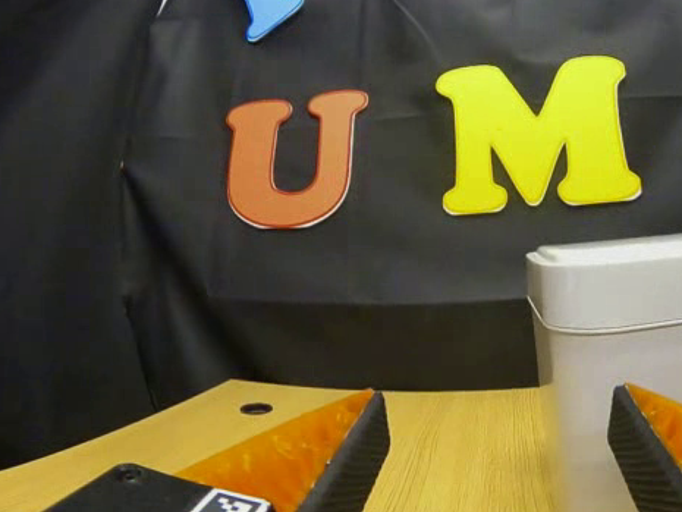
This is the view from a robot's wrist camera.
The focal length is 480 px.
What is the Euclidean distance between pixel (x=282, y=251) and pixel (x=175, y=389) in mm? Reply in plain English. Measured in 3D, the distance from pixel (x=282, y=251) to pixel (x=175, y=389) is 432 millimeters.
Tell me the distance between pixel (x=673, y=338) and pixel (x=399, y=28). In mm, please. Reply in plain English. A string stretched from pixel (x=673, y=338) to pixel (x=399, y=28) would measure 804 millimeters.
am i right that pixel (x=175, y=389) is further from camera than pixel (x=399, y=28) yep
